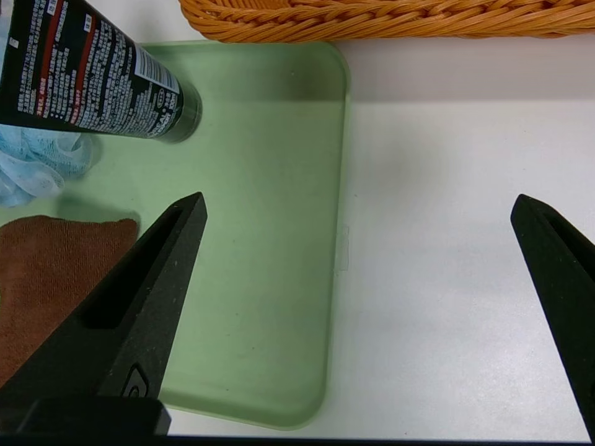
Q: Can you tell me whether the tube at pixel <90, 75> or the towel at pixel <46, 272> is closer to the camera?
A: the tube
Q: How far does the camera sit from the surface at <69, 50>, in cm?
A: approx. 21.3cm
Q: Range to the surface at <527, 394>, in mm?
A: approx. 242mm
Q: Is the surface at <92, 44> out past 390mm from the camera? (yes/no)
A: no
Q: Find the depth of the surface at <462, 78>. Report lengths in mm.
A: approx. 265mm
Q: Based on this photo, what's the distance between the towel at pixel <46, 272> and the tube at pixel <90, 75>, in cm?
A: approx. 13.3cm
